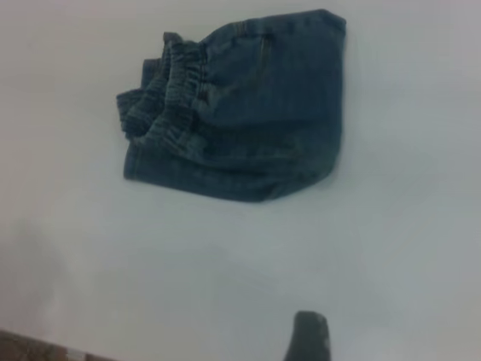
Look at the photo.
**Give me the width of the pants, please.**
281 mm

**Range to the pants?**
610 mm

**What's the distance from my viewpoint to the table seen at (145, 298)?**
601 mm

